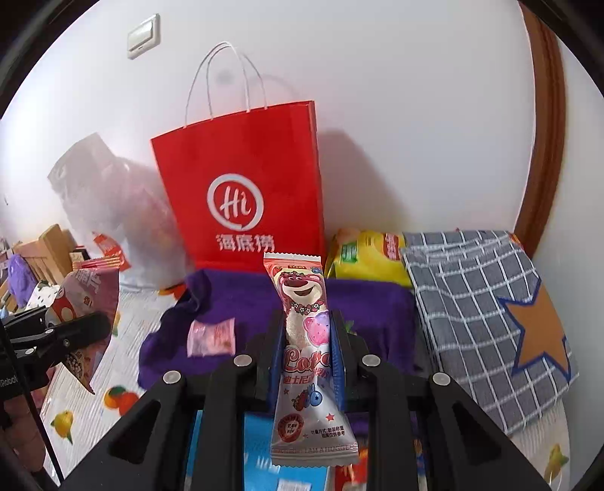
Along the camera's viewing axis, the slim pink bear-printed candy wrapper near 305,362 is 0.096 m out.
The distance from the camera to the point at 321,414 is 0.078 m.
Looking through the camera, the point at 278,410 is about 0.081 m away.
In this image, the depth of the point at 488,288 is roughly 0.285 m.
In camera coordinates, the point at 483,288 has a depth of 0.288 m.
The depth at the point at 271,401 is 0.067 m.
The distance of the point at 347,165 from the slim pink bear-printed candy wrapper near 305,362 is about 0.348 m.
Seen from the camera, the point at 381,262 lies at a depth of 0.353 m.
